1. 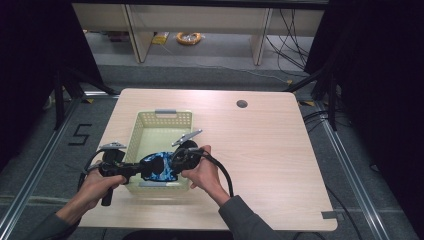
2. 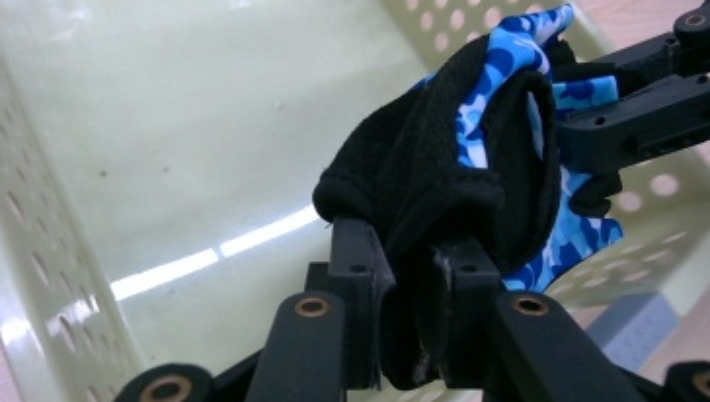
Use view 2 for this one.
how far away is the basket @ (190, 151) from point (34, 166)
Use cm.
5.9 centimeters
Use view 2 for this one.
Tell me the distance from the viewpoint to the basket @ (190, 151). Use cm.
18.1 centimeters
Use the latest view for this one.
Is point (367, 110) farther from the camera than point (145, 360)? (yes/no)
Yes
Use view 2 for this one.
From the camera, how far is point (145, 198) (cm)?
16.7 centimeters
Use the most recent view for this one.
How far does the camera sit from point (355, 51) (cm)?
23.8 centimeters
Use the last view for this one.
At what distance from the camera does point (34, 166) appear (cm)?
13.2 centimeters
